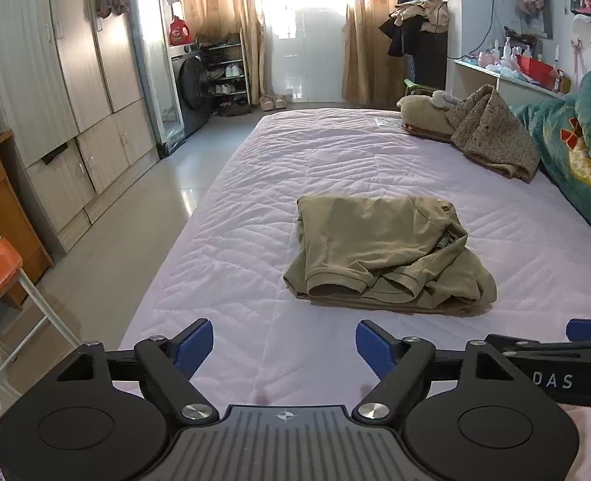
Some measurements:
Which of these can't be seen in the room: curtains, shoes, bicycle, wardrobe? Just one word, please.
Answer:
Bicycle
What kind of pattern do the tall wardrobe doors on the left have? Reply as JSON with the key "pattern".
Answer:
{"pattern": "wood grain"}
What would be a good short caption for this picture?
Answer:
Folded olive garment on a bed
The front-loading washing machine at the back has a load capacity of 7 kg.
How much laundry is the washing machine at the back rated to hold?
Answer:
7 kg
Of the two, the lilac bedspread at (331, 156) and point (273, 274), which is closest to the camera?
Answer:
It's point (273, 274).
